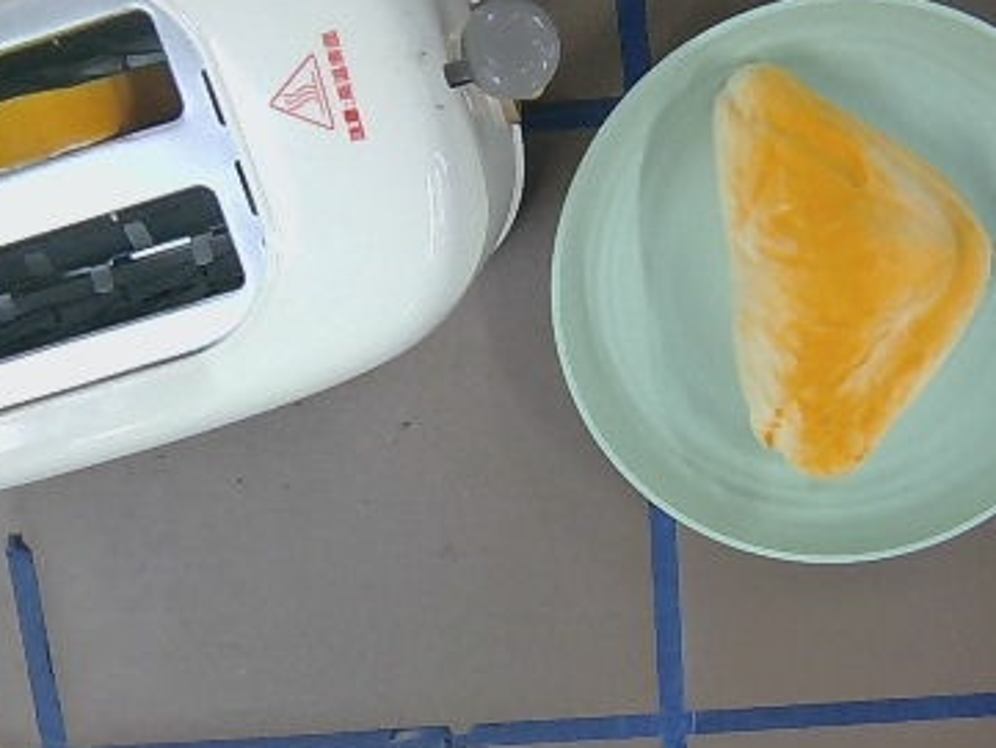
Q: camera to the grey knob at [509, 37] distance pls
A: ~0.311 meters
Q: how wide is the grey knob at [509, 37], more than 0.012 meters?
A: Yes
